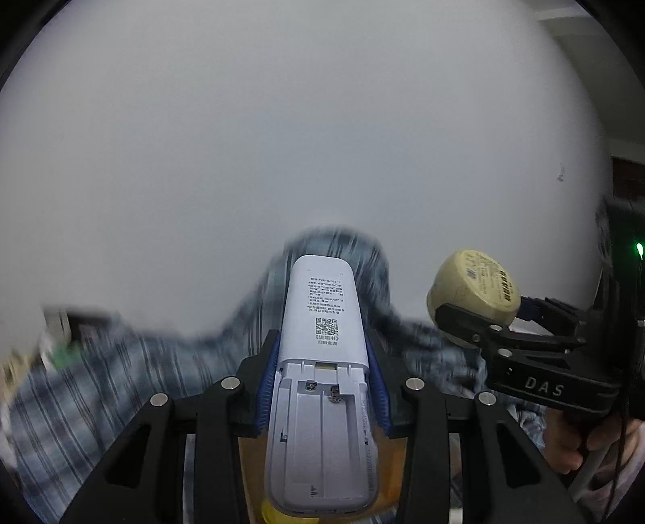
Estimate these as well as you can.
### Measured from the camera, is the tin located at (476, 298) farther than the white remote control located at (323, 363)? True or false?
True.

